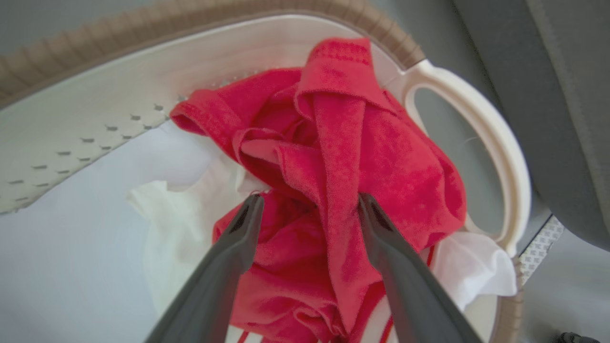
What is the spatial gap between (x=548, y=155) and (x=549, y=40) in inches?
5.12

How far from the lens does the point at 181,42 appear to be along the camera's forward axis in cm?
10.1

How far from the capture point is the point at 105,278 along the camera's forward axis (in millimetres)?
137

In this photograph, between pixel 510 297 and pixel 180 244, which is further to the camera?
pixel 180 244

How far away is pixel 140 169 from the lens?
0.456ft

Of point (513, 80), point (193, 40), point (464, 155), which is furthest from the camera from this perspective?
point (464, 155)

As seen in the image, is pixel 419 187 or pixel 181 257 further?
pixel 181 257

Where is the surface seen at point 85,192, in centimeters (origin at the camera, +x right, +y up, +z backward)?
(-12.9, -0.7, -13.1)

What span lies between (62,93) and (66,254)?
0.325 ft

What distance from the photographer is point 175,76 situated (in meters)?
0.118

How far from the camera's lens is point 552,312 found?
0.372 metres

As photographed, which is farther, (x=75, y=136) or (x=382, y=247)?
(x=75, y=136)

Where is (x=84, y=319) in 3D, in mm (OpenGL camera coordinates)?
(-135, -84, -133)

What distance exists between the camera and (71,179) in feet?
0.423

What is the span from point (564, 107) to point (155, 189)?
0.364 m

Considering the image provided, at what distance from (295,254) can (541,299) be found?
49.8cm

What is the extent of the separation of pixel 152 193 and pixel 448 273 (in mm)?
172

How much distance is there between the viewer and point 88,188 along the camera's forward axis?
0.433 feet

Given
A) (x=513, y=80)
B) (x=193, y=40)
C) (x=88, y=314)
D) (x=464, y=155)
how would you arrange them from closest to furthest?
(x=193, y=40) < (x=88, y=314) < (x=513, y=80) < (x=464, y=155)

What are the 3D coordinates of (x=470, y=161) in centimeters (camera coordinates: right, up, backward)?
(23.6, 2.9, -32.9)

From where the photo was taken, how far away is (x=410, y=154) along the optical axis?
0.107 m

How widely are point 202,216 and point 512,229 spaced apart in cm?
17.4

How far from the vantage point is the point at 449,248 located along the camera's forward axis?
0.116 meters
